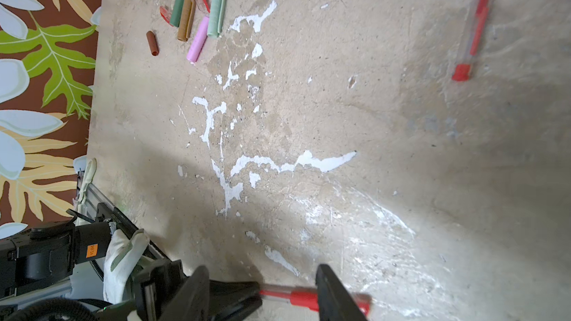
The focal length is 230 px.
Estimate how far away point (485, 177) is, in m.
0.135
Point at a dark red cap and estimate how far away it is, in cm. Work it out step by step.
Pixel: (152, 43)
Opposite edges: (149, 31), (156, 55)
Size in the image = √((156 − 149)² + (55 − 31)²) = 25 px
True size ≈ 4.4 cm
Depth = focal length × true size / size in the image = 230 × 4.4 / 25 = 40.5 cm
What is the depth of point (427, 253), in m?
0.151
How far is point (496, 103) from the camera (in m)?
0.133
